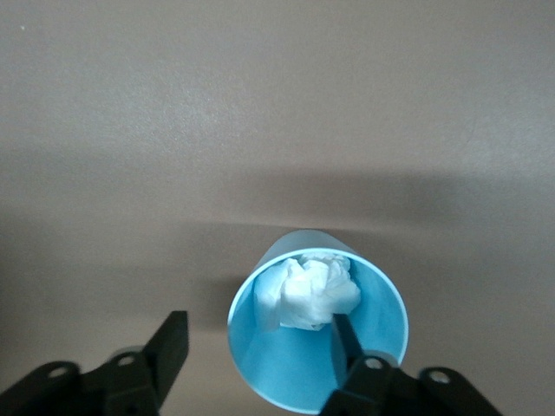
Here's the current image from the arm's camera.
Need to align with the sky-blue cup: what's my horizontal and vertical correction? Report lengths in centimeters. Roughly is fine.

right 1 centimetre, down 2 centimetres

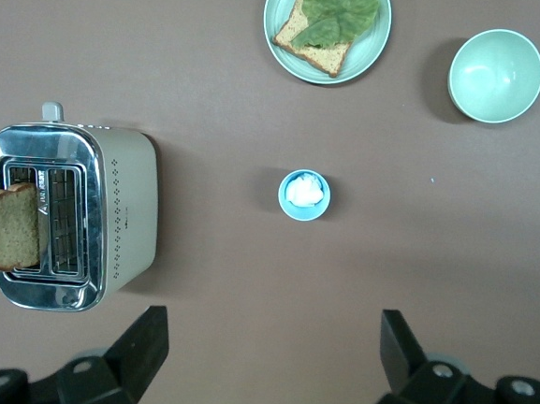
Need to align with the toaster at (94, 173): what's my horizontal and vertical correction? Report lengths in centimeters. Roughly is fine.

left 25 centimetres, up 6 centimetres

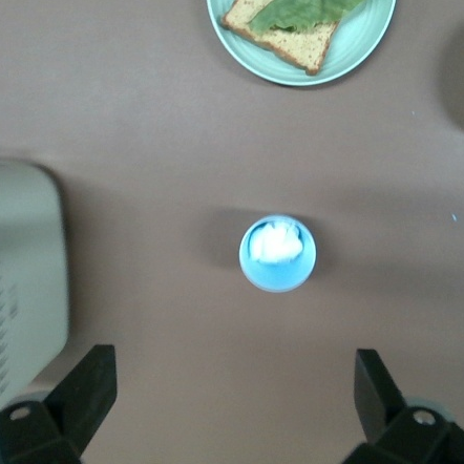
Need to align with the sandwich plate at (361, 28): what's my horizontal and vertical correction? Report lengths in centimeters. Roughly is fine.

right 12 centimetres, up 24 centimetres

